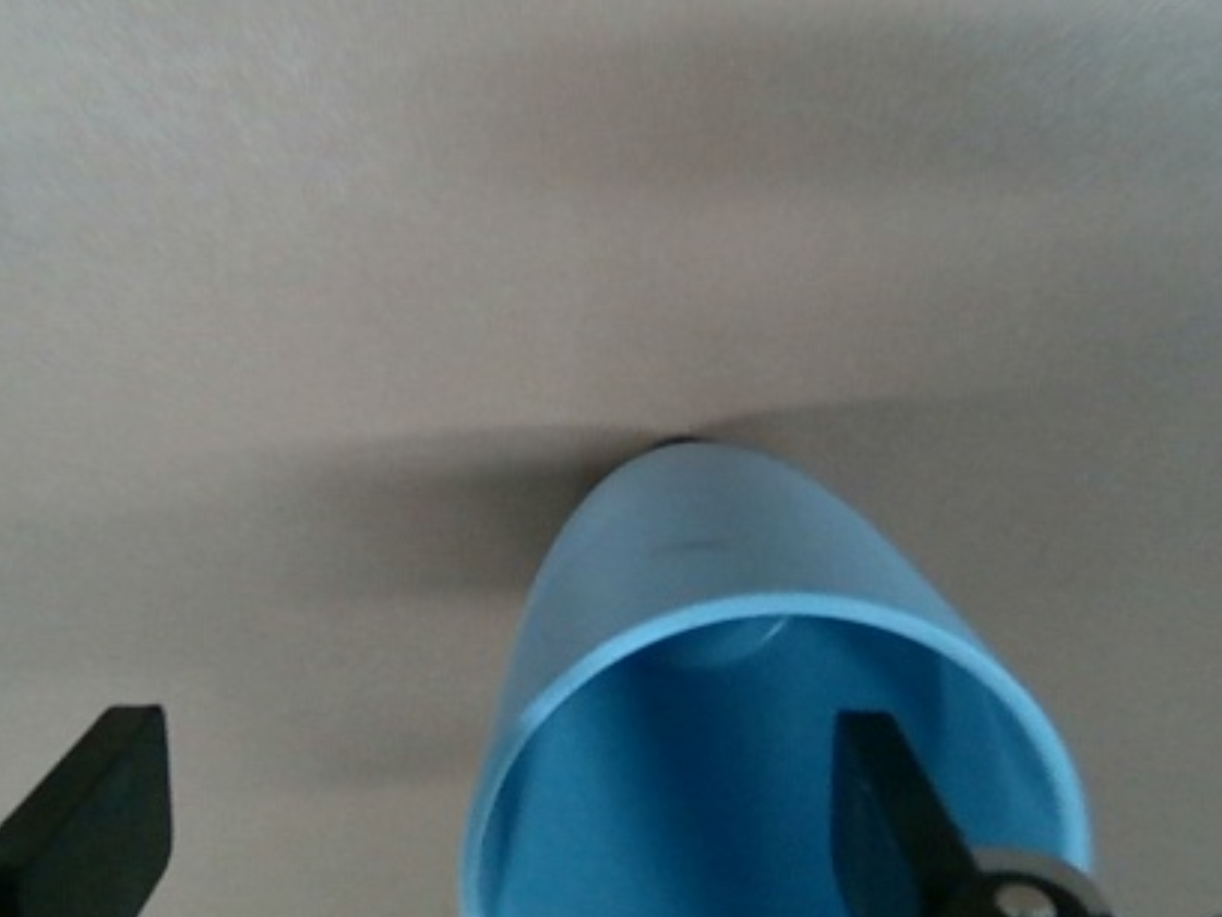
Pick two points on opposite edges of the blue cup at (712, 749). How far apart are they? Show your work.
Actual span ≈ 6.9 cm
Endpoints: (463, 894), (950, 611)
Span in pixels = sqrt((950 - 463)^2 + (894 - 611)^2) = 563 px
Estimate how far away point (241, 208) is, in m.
0.22
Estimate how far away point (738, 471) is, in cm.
20.5
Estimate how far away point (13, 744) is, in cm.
24.1
